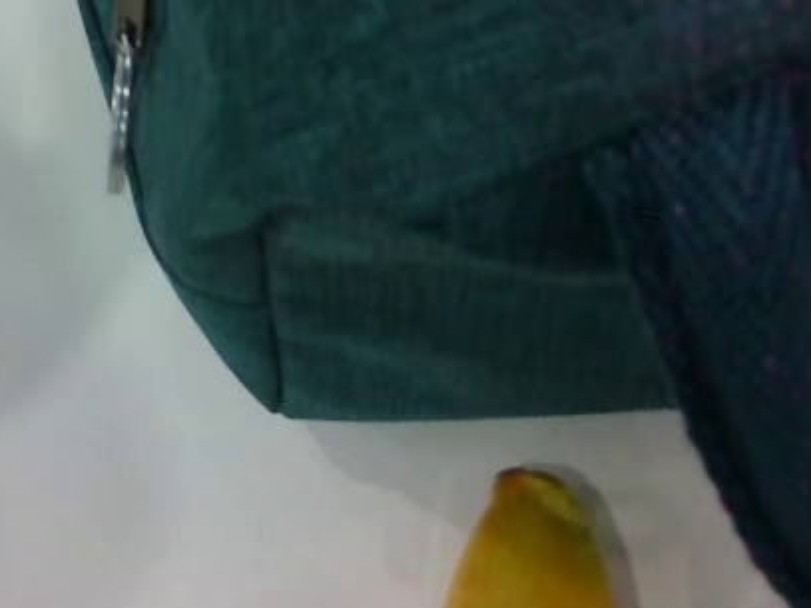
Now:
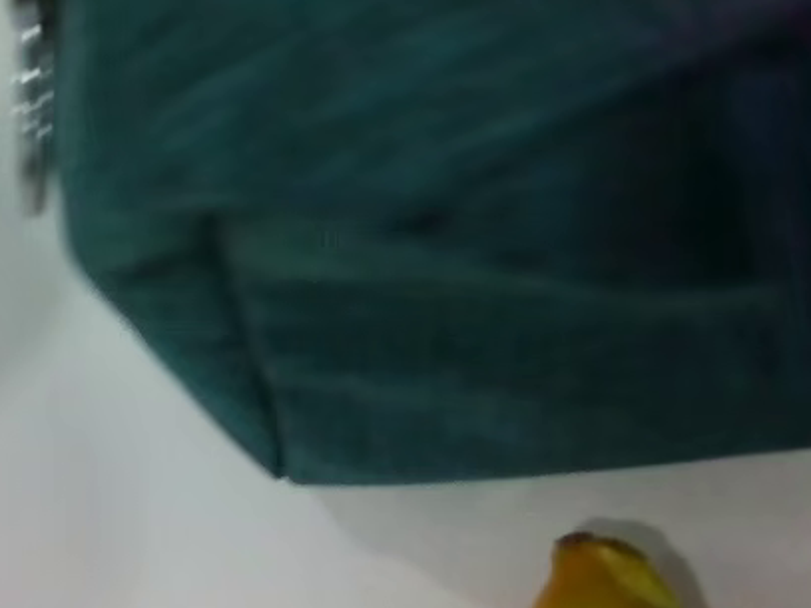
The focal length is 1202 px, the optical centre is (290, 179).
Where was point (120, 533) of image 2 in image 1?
[147, 484]
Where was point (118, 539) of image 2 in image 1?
[145, 489]
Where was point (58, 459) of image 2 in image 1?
[93, 425]
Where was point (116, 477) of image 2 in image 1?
[142, 438]
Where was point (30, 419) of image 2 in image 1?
[69, 394]
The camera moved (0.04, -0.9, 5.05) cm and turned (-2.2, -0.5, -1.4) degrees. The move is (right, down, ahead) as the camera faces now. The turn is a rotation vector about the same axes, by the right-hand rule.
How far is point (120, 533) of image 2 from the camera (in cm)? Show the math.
In image 1: (147, 484)
Lens distortion: small
Corrected for the turn = (147, 484) rotated by (2.2, 0.5, 1.4) degrees = (152, 432)
Disparity in y = 432 - 533 = -101 px
Pixels from centre = 432 - 179 = 253 px
Depth = (focal length * move down - pixels from centre * move ahead) / disparity = (1202 * (-0.9) - 253 * 5.05) / (-101) = (-1081.8 - 1277.65) / (-101) = -2359.45 / (-101) = 23.4 cm
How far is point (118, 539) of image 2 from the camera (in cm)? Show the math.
In image 1: (145, 489)
Lens distortion: small
Corrected for the turn = (145, 489) rotated by (2.2, 0.5, 1.4) degrees = (150, 436)
Disparity in y = 436 - 539 = -103 px
Pixels from centre = 436 - 179 = 257 px
Depth = (focal length * move down - pixels from centre * move ahead) / disparity = (1202 * (-0.9) - 257 * 5.05) / (-103) = (-1081.8 - 1297.85) / (-103) = -2379.65 / (-103) = 23.1 cm
